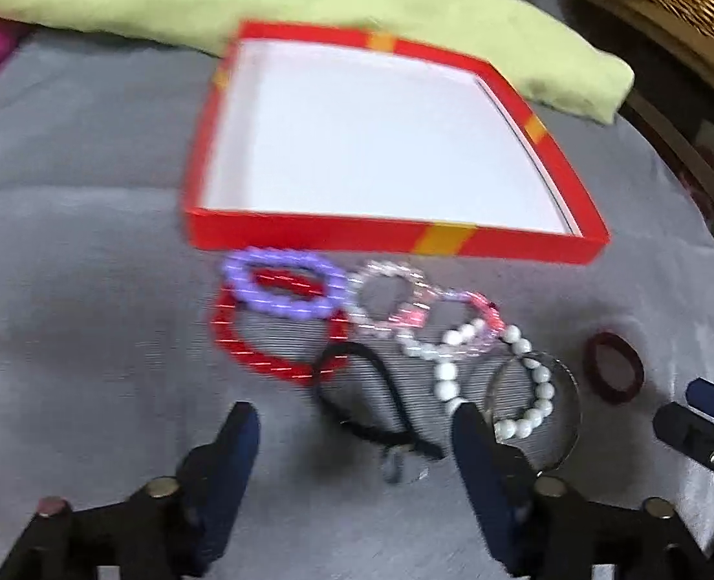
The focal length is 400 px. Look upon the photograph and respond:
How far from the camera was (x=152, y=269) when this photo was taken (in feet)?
0.605

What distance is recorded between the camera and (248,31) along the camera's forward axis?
1.040 feet

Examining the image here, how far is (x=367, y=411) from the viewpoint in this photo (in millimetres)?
168

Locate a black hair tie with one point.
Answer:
(370, 408)

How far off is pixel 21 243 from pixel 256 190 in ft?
0.495

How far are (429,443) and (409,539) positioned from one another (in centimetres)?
4.4

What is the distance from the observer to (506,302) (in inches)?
8.66

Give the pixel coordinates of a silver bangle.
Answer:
(565, 415)

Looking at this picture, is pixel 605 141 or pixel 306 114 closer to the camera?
pixel 306 114

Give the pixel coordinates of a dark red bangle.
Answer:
[614,370]

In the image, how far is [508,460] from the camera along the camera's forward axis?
0.273 feet

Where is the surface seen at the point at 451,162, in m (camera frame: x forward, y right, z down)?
(0.278, 0.070, -0.095)

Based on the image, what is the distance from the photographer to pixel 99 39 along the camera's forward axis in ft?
0.990

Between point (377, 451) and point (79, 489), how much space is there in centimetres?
13.0

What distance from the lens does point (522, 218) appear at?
263 millimetres

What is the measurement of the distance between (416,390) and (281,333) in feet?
0.223

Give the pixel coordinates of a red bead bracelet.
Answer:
(246, 352)

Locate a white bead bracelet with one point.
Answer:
(481, 375)

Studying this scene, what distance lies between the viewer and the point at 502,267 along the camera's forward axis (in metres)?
0.236

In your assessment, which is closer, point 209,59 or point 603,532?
point 603,532

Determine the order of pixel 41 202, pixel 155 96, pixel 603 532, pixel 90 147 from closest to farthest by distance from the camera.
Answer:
1. pixel 603 532
2. pixel 41 202
3. pixel 90 147
4. pixel 155 96

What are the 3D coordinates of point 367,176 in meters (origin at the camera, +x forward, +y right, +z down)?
(0.251, 0.007, -0.074)

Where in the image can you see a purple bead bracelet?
(283, 282)
